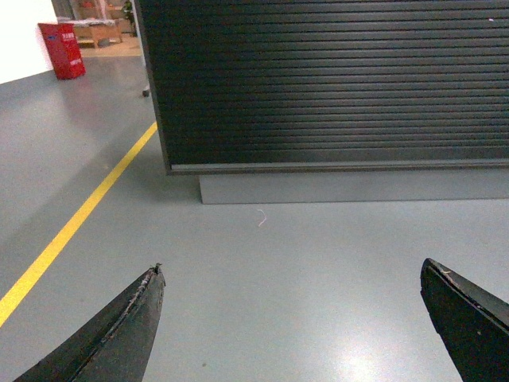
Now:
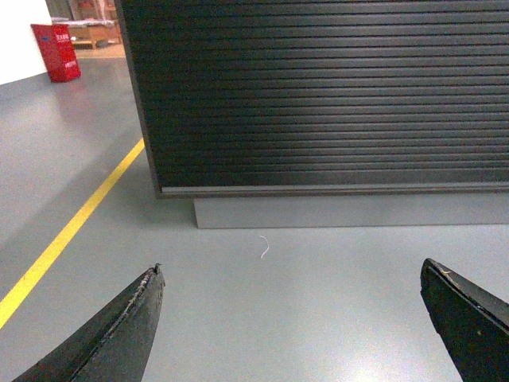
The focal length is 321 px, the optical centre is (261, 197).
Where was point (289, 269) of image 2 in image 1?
[284, 236]
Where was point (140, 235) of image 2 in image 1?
[151, 210]
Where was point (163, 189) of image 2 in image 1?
[172, 166]
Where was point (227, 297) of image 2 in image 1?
[230, 257]
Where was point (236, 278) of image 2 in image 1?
[238, 243]
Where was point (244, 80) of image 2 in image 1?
[244, 69]
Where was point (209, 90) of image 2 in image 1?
[214, 78]
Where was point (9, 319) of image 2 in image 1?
[42, 275]
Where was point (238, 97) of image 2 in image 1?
[240, 84]
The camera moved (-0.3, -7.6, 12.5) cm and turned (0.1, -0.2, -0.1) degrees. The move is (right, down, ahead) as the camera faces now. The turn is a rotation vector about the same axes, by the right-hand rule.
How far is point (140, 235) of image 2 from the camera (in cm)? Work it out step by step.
Match in image 1: (151, 210)
Lens distortion: small
With the camera's turn undone = (151, 210) rotated by (-0.1, 0.2, 0.1) degrees = (152, 210)
Disparity in y = 210 - 235 = -25 px
Pixels from centre = 210 - 197 = 13 px
Depth = (focal length * move down - pixels from centre * move ahead) / disparity = (321 * (-7.6) - 13 * 12.5) / (-25) = (-2439.6 - 162.5) / (-25) = -2602.1 / (-25) = 104.1 cm
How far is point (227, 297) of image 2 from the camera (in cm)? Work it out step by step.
Match in image 1: (230, 257)
Lens distortion: small
With the camera's turn undone = (230, 257) rotated by (-0.1, 0.2, 0.1) degrees = (231, 258)
Disparity in y = 258 - 297 = -39 px
Pixels from centre = 258 - 197 = 61 px
Depth = (focal length * move down - pixels from centre * move ahead) / disparity = (321 * (-7.6) - 61 * 12.5) / (-39) = (-2439.6 - 762.5) / (-39) = -3202.1 / (-39) = 82.1 cm
